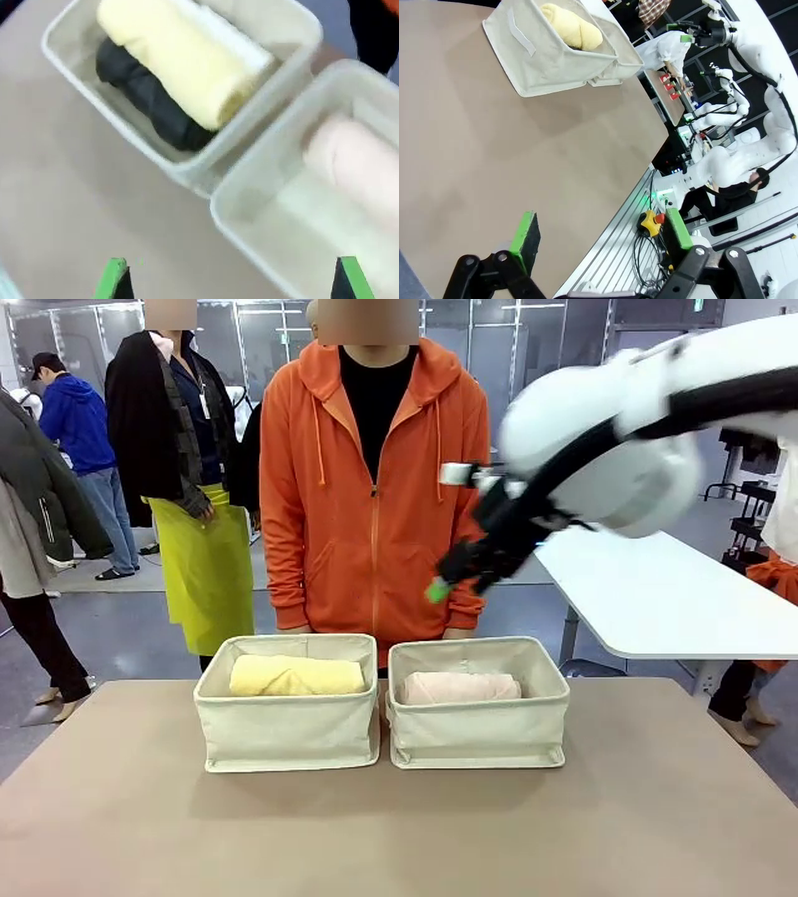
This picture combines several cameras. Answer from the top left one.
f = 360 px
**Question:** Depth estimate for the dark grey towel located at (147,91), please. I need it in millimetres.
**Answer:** Roughly 445 millimetres.

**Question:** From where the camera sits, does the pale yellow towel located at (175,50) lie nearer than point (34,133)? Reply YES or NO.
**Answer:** YES.

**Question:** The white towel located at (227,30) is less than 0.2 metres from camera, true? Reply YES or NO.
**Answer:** NO.

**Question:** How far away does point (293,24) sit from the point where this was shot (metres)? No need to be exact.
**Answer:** Roughly 0.38 metres.

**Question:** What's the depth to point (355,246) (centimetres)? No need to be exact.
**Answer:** Roughly 39 centimetres.

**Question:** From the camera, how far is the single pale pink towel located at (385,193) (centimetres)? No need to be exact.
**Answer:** Roughly 33 centimetres.

